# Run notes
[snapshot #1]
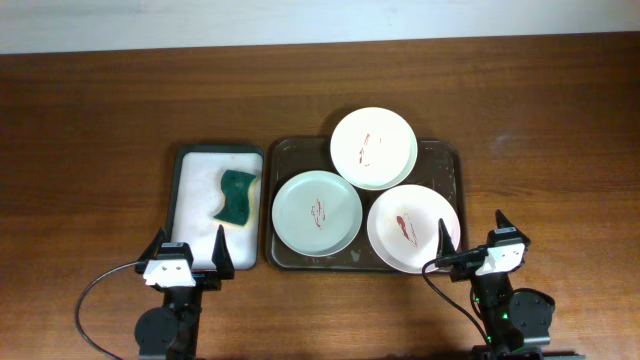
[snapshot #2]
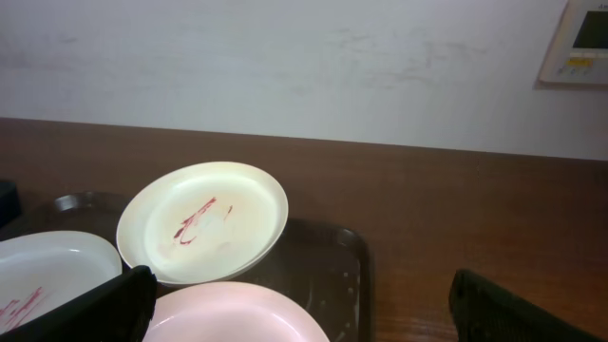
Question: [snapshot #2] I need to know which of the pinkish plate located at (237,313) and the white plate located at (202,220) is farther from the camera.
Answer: My answer is the white plate.

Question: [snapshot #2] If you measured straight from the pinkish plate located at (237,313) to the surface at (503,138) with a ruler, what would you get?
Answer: They're about 585 millimeters apart.

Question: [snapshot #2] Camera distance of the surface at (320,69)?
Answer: It's about 574 millimeters away.

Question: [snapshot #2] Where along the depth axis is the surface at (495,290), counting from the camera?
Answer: 76 millimeters from the camera.

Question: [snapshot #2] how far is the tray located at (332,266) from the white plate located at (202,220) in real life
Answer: About 160 millimeters, straight-line.

